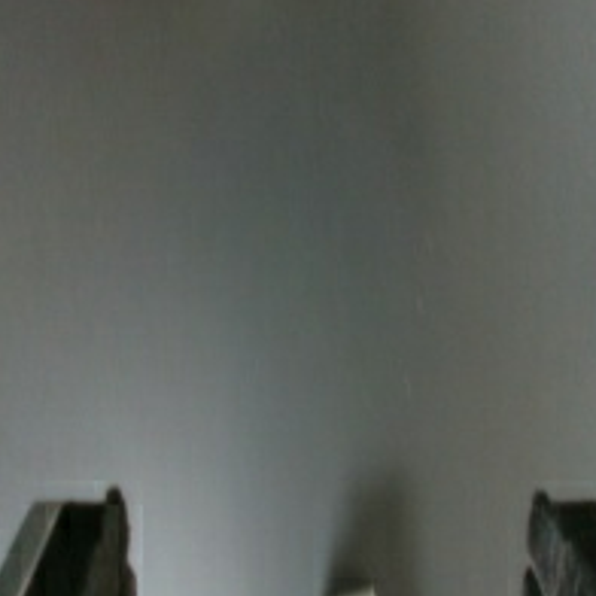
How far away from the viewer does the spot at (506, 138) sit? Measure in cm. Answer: Maybe 15.6 cm.
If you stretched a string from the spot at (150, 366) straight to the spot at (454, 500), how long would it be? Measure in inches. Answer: Roughly 4.4 in.
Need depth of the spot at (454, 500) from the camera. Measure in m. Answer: 0.174 m.
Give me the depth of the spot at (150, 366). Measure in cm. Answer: Its depth is about 16.4 cm.
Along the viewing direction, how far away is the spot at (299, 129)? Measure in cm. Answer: It's 15.4 cm away.
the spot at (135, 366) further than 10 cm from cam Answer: yes
